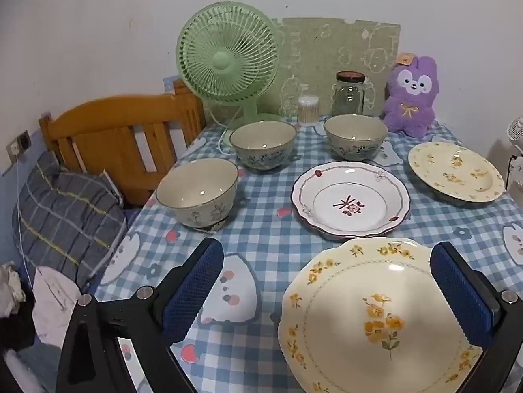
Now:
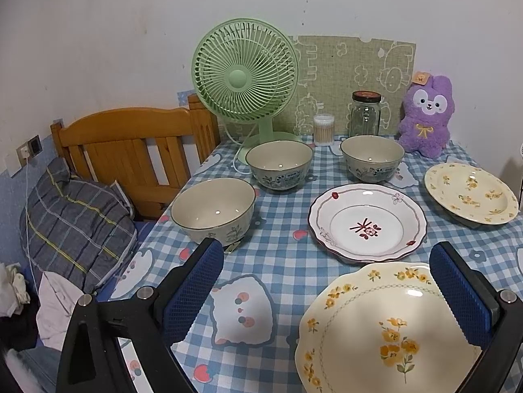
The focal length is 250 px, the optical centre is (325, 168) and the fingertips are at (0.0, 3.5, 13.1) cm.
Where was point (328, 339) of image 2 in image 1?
[312, 315]
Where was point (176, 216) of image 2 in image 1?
[162, 198]
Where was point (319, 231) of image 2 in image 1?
[302, 208]
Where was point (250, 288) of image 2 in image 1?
[235, 266]
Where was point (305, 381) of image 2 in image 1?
[288, 357]
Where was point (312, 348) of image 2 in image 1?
[295, 323]
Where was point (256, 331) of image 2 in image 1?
[241, 309]
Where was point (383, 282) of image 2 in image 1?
[366, 258]
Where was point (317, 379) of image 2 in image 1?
[301, 355]
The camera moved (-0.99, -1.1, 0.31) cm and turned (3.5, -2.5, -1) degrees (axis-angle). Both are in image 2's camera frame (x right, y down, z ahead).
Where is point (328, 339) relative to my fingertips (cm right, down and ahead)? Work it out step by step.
Same point in image 1: (312, 315)
Lens distortion: too large to triangulate
Depth ≈ 21.5 cm
Right of the camera ≈ 0.4 cm
Down from the camera ≈ 17.6 cm
From the fingertips = (right, down, depth) - fingertips = (0.4, 17.6, 21.5) - (0.0, 3.5, 13.1) = (0.4, 14.1, 8.4) cm
Between the fingers? no
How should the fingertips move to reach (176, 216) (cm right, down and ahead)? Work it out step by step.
Same point in image 1: (162, 198)
Lens distortion: too large to triangulate
Depth ≈ 29.4 cm
Right of the camera ≈ -20.5 cm
Down from the camera ≈ 6.5 cm
From the fingertips = (right, down, depth) - fingertips = (-20.5, 6.5, 29.4) - (0.0, 3.5, 13.1) = (-20.5, 3.0, 16.3) cm
Between the fingers? no
